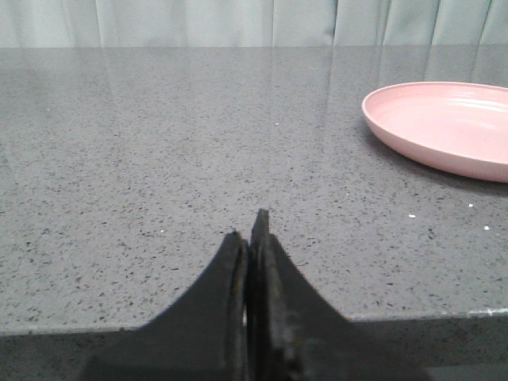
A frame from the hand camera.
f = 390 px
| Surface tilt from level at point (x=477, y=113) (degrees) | 7 |
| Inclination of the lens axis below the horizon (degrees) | 31 |
